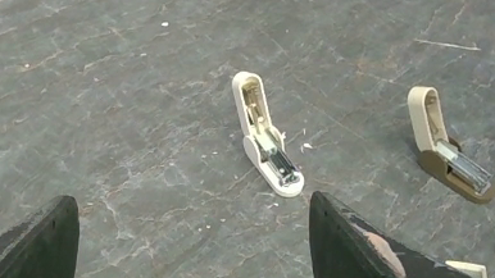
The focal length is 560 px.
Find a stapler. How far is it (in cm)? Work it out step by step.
Location: (263, 139)
Edge pixels: (236, 75), (287, 197)
Span in pixels = √((287 − 236)² + (197 − 75)²) = 132 px
Physical span ≈ 11.1 cm
Depth = focal length × physical span ÷ span in pixels = 560 × 11.1 ÷ 132 = 47.1 cm
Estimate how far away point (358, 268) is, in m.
0.102
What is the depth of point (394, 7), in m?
0.641
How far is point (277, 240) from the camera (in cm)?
44.5
